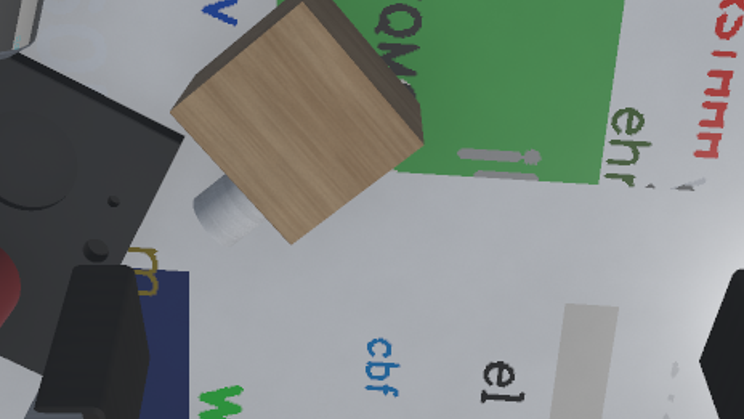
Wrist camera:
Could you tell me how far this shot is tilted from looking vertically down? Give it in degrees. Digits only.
23
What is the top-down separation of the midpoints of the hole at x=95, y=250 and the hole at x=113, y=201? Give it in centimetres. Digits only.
2.2
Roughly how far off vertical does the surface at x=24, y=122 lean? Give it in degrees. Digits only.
90
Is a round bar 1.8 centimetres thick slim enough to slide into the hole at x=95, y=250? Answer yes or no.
No.
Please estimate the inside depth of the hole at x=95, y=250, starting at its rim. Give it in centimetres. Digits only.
0.7
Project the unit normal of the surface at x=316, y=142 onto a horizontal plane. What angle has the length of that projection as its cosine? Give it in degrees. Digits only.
90
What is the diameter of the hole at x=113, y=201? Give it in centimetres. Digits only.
0.5
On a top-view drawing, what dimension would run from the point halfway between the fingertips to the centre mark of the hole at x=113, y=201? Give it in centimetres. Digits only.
13.3
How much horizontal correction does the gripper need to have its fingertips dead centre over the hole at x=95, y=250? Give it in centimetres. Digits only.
15.3
